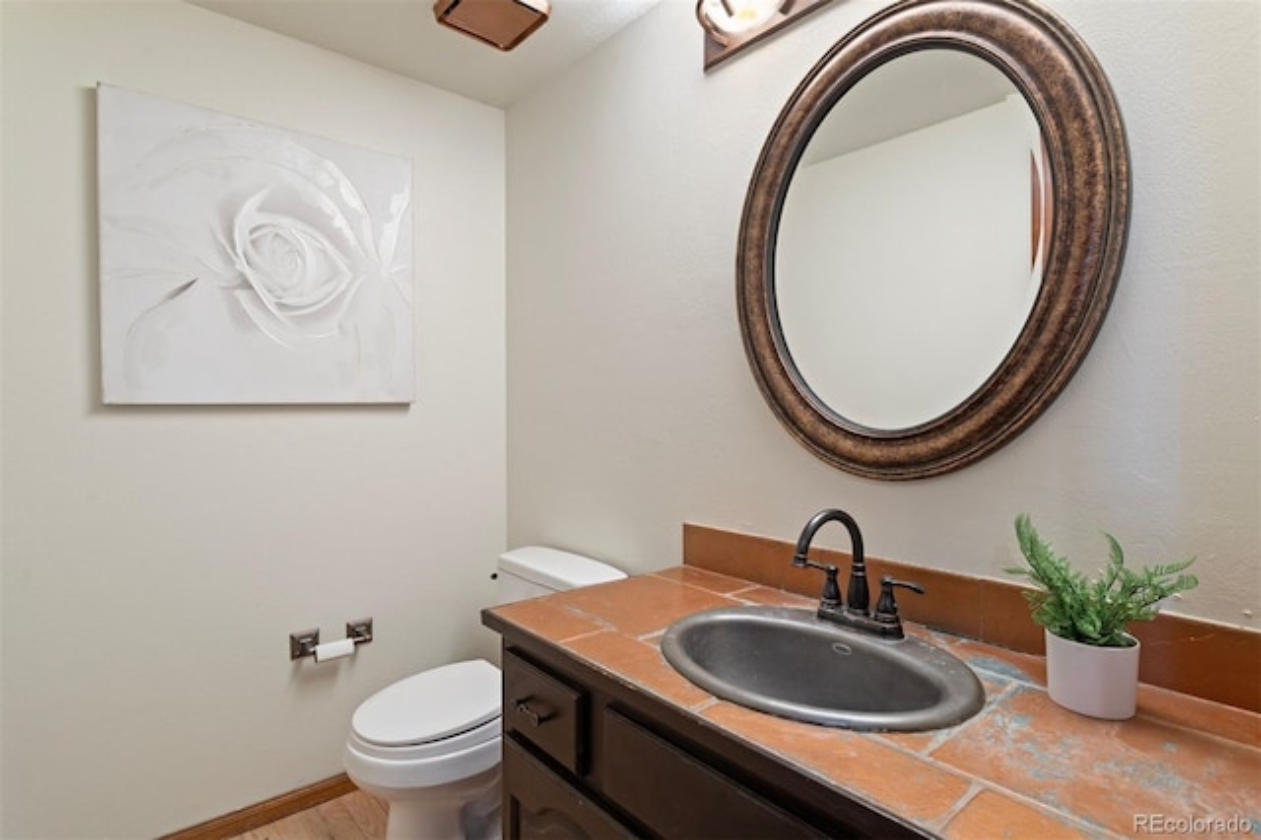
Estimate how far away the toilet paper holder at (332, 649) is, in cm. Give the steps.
Endpoints: (289, 651), (373, 634)
Physical span ≈ 27.4 cm
Span in the image = √((373 - 289)² + (651 - 634)²) = 86 px
Focal length ≈ 600 px
Distance from the camera = focal length · physical span / span in the image = 600 · 27.4 / 86 = 191.2 cm
